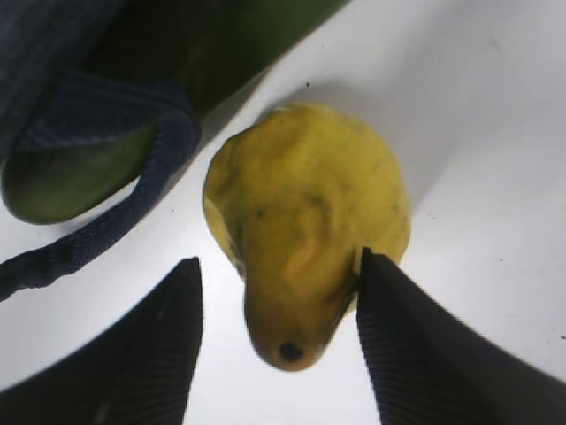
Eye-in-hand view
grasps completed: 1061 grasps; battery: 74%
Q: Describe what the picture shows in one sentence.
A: A yellow, pear-shaped object sits on a pale surface between two dark gripper fingers, with a dark green item and some dark blue material at the upper left.
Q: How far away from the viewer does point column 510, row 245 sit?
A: 177mm
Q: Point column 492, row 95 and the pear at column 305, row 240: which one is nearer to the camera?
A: The pear at column 305, row 240
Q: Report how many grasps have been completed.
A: 1061 grasps
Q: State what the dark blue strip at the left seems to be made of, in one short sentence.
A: It seems to be made of fabric.
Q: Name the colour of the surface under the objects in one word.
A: White
